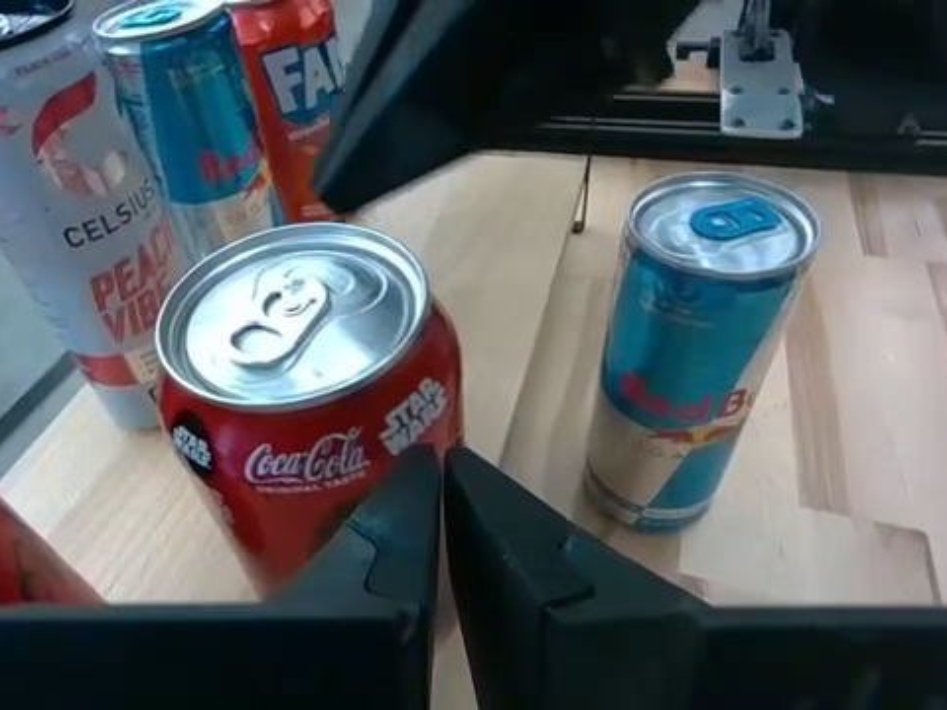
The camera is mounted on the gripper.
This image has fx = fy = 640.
Input: the blue Red Bull can at x=721, y=239 how wide
Output: To grasp the blue Red Bull can at x=721, y=239, the gripper must open about 0.050 m.
Input: how far away is the blue Red Bull can at x=721, y=239 from the camera in this shot
Output: The distance from the camera to the blue Red Bull can at x=721, y=239 comes out to 0.181 m.
Input: Taking depth into account, what's the distance between the blue Red Bull can at x=721, y=239 and the red Coca-Cola can at x=308, y=346?
Output: The straight-line distance between the blue Red Bull can at x=721, y=239 and the red Coca-Cola can at x=308, y=346 is 0.131 m.
